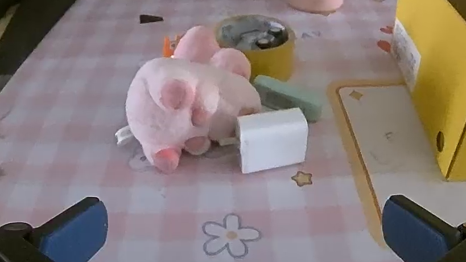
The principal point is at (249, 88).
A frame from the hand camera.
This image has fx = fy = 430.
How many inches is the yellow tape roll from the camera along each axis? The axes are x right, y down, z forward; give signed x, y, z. (0.4, -2.1, 16.6)
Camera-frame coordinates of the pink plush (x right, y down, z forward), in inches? (-1.8, 0.3, 12.0)
